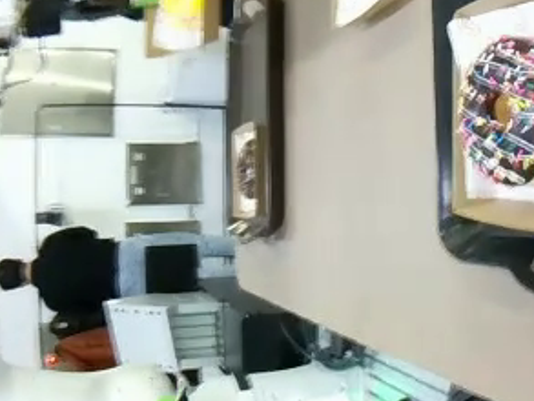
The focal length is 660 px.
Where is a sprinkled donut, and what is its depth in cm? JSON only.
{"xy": [513, 95], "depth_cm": 38.7}
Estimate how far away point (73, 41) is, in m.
4.111
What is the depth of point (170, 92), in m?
4.410
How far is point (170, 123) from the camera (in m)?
4.433
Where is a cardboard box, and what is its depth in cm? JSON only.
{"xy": [505, 214], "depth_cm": 40.7}
